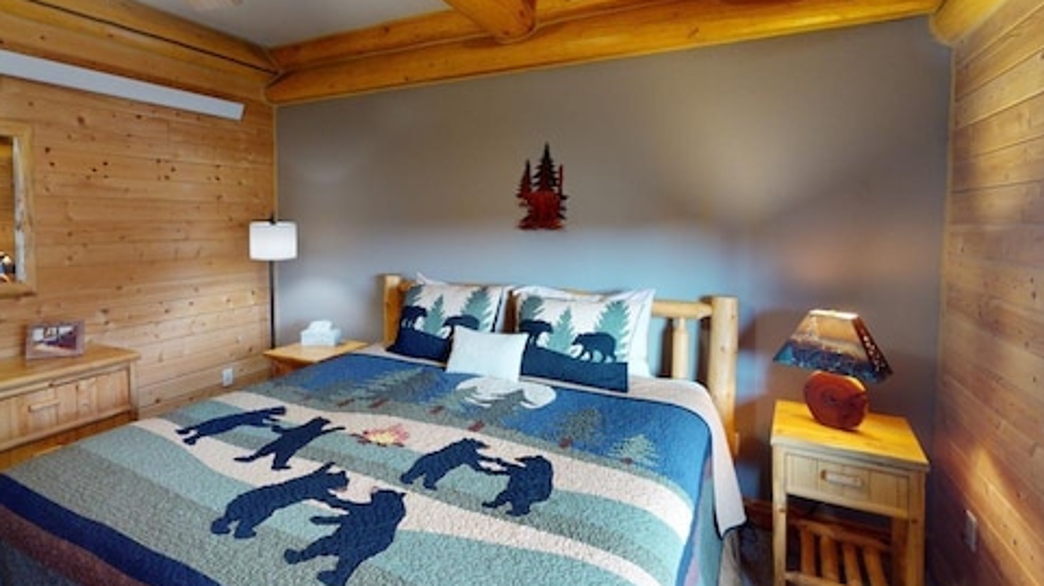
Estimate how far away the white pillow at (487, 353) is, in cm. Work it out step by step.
Opposite edges: (450, 348), (522, 358)
True span: about 33.5 cm
Span in pixels = sqrt((522 - 450)^2 + (358 - 348)^2) = 73 px
Focal length: about 500 px
Distance from the camera = focal length * true span / span in pixels = 500 * 33.5 / 73 = 229.5 cm
